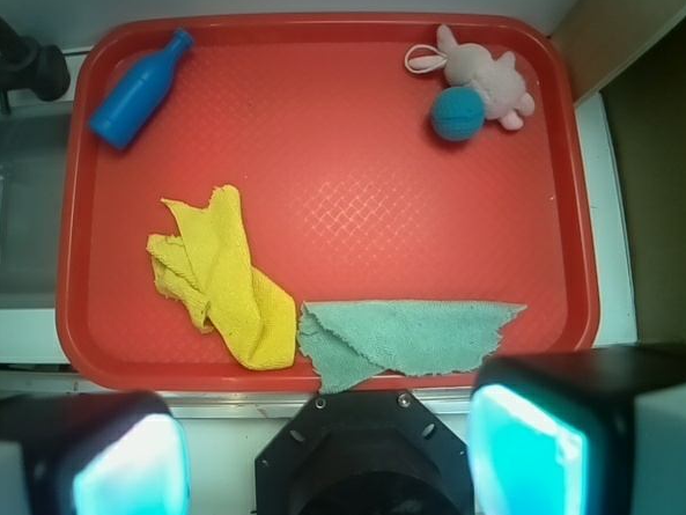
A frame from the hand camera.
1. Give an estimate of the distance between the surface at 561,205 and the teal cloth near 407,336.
17.0 centimeters
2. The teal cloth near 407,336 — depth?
28.1 centimeters
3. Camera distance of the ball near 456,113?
28.4 centimeters
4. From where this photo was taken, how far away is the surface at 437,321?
28.5 centimeters
